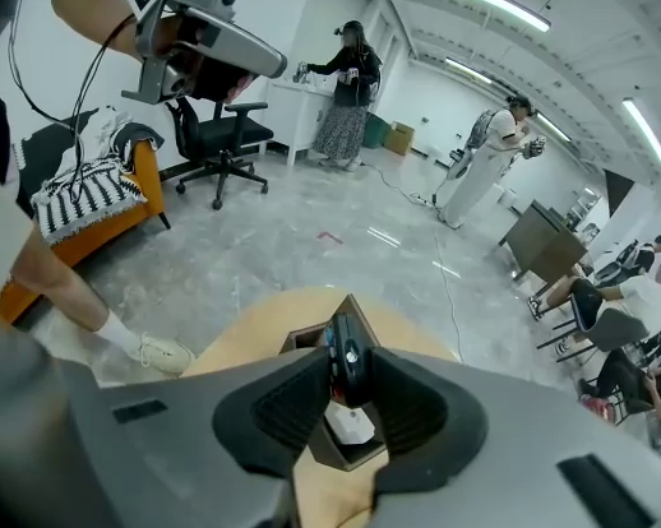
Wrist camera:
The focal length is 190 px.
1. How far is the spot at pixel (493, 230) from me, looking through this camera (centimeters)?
About 232.2 cm.
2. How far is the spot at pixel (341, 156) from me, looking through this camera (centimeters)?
About 197.3 cm.
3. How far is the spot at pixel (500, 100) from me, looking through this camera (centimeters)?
About 276.6 cm.
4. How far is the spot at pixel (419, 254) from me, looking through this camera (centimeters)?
About 137.4 cm.
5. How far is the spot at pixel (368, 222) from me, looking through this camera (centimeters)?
About 149.6 cm.
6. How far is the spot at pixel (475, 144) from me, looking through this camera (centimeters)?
About 142.8 cm.
